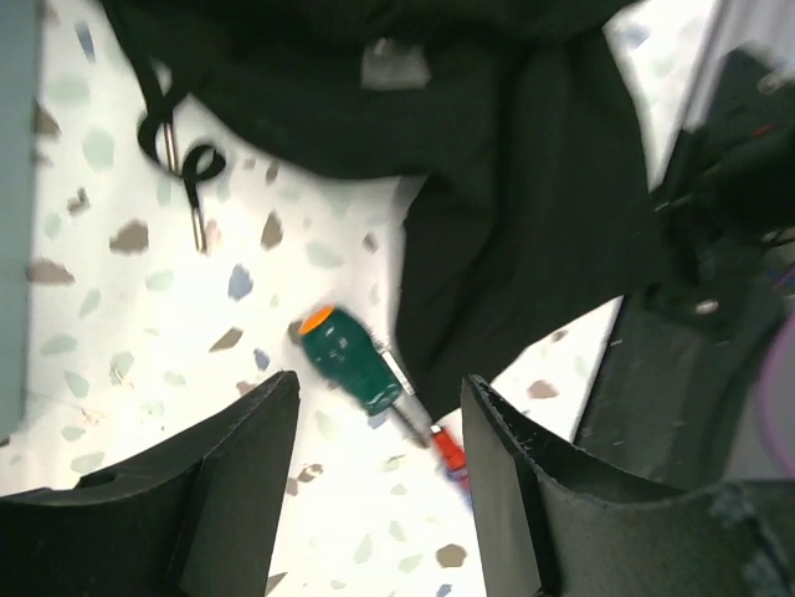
The black cloth @ <531, 224> — left of the gripper or not? Yes or no?
no
Where is the green-handled screwdriver @ <338, 345> left-right relative to the gripper fingers, and how far in centimeters? Number only. Count left as positive.
2.4
depth from camera for the black cloth @ <531, 224>
Give it in centimeters. Number only.
26.7
